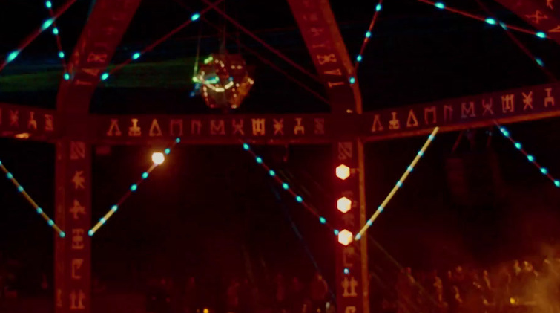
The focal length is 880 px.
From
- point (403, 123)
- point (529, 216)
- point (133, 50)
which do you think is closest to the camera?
point (403, 123)

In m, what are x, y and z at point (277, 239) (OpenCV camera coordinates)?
(-0.08, 2.00, 21.42)

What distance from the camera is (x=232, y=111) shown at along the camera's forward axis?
16697mm

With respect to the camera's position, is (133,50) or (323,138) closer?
(323,138)

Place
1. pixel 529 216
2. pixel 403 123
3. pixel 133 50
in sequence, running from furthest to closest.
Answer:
1. pixel 529 216
2. pixel 133 50
3. pixel 403 123

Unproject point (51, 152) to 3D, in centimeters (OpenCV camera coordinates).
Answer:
(-547, -10, 2073)

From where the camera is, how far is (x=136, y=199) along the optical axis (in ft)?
69.8

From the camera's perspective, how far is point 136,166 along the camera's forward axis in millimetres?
21200

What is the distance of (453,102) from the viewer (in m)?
12.9

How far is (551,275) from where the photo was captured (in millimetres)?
20125

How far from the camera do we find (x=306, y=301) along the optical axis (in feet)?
64.0

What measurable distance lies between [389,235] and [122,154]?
22.0ft

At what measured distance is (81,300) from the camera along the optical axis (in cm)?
1290

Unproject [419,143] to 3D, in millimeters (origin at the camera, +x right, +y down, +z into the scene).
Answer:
(3248, -314, 20692)

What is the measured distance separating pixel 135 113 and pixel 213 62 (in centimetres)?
811

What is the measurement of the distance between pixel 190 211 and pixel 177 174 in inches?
37.6

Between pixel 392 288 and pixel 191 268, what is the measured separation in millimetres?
4821

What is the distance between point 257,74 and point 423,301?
637 centimetres

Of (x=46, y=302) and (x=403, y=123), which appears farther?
(x=46, y=302)

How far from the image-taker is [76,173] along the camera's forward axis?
43.3 feet

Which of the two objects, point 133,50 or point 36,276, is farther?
point 36,276

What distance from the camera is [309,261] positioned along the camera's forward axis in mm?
21395

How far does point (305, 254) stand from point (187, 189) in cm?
327
